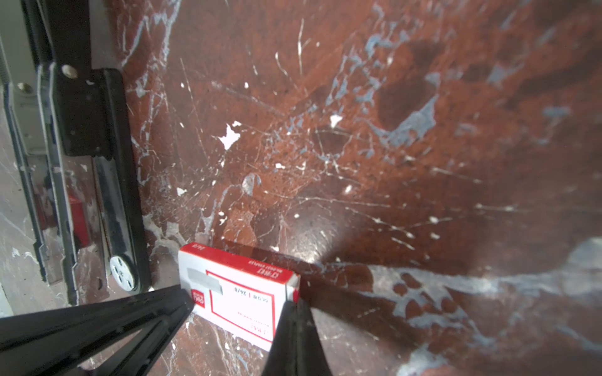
In this photo, which way should my eyes move to go from the marble at (456, 163) to the staples at (240, 293), left or right?
(A) right
(B) left
(B)
Should I tell a person facing the camera to turn to their left from the staples at (240, 293) to find the marble at (456, 163)?
(A) no
(B) yes
(B)
Scanning the photo from top to bottom, which of the marble at (456, 163) or the staples at (240, 293) would you reach last?
(A) the staples
(B) the marble
(A)
